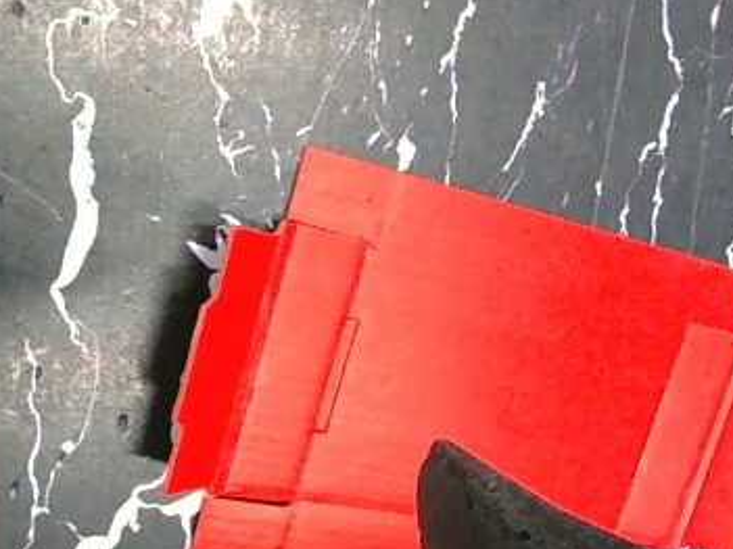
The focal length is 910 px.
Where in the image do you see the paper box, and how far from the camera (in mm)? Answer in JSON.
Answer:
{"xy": [473, 389], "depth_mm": 288}

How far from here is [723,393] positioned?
1.095 feet

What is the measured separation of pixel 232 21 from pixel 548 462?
6.89 inches

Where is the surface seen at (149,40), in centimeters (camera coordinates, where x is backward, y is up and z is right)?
(-22.2, 5.8, -5.4)

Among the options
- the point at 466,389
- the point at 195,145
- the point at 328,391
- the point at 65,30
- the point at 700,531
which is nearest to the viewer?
the point at 65,30

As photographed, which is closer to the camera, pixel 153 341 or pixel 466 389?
pixel 153 341

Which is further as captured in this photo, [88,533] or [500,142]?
[500,142]

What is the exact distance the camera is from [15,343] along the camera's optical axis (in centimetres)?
22.0

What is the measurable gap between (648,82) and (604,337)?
0.262 ft

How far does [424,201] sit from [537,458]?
9.8 centimetres

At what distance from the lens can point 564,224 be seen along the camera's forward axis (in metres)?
0.29

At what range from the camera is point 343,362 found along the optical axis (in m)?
0.27

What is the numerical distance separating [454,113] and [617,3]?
61 mm

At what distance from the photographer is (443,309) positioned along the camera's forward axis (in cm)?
27.8

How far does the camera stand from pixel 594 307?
0.30 meters

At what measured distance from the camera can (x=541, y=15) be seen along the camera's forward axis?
0.897 ft

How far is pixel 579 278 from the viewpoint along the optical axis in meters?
0.30

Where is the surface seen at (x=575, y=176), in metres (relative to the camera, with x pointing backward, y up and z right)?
(-0.291, 0.029, 0.062)
